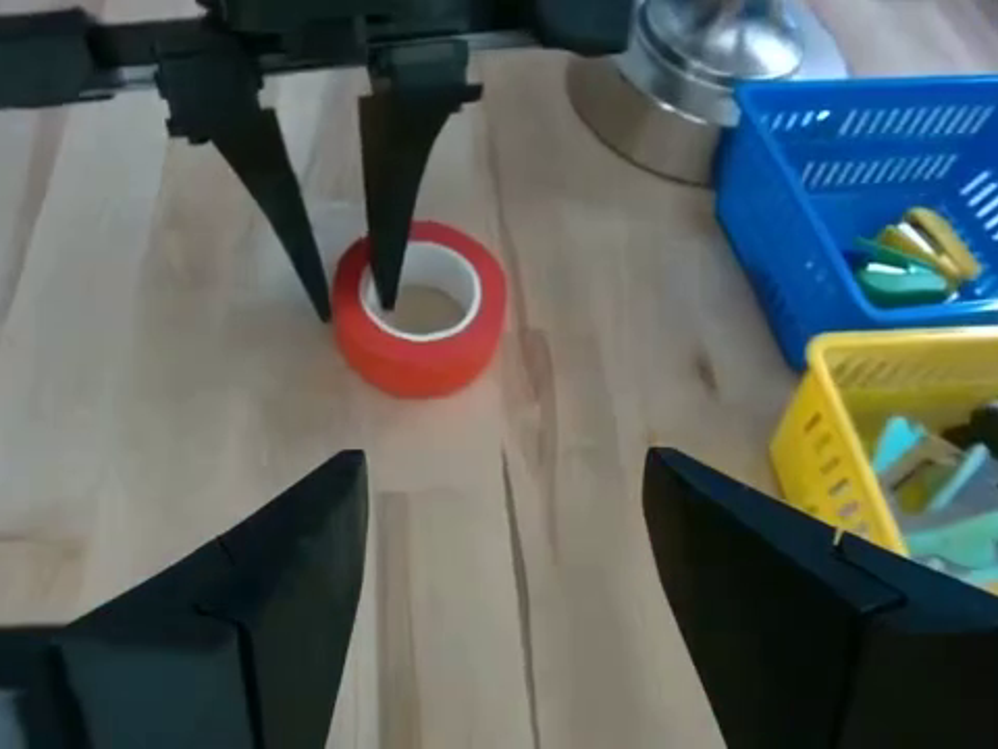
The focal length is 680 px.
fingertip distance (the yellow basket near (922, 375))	18.4 centimeters
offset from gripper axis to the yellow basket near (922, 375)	right by 14.3 centimeters, down by 2.3 centimeters
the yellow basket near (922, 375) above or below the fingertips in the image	above
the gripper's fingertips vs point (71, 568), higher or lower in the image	higher
